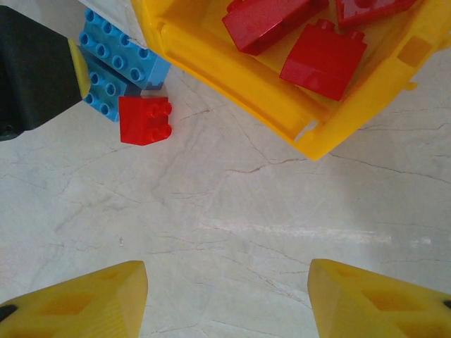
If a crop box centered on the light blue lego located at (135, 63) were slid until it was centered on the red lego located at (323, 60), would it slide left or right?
right

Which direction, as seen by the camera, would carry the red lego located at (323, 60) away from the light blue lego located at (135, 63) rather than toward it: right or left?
right

